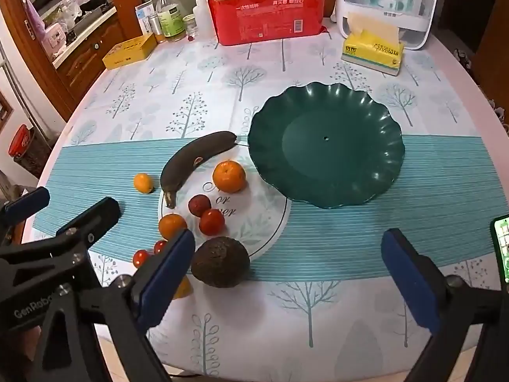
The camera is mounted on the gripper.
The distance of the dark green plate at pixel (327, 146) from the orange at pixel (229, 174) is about 6.1 inches.
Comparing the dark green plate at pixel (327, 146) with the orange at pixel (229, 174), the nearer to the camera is the orange.
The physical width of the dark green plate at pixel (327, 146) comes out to 9.4 inches.
